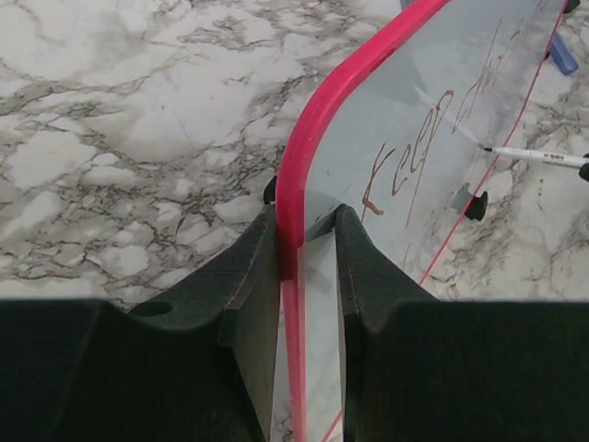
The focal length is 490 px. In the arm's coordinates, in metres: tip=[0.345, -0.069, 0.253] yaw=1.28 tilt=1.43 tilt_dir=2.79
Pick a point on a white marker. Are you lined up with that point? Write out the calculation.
White marker: pixel (568, 162)
Where the gripper would land if it went straight down: (309, 217)
Gap right in the picture ≈ 0.254 m
Gap up in the picture ≈ 0.135 m
Picture right, in the arm's axes = (cos(yaw), sin(yaw)) = (cos(1.28), sin(1.28)) = (0.287, 0.958)
Picture up, in the arm's axes = (-sin(yaw), cos(yaw)) = (-0.958, 0.287)
Move = gap right × picture right + gap up × picture up = 0.254 × (0.287, 0.958) + 0.135 × (-0.958, 0.287) = (-0.056, 0.282) m
New position = tip + move = (0.345, -0.069) + (-0.056, 0.282) = (0.289, 0.213) m
Distance to move = √((-0.056)² + 0.282²) = 0.288 m
Lined up (within 0.02 m)? 0.288 ≥ 0.02, so no
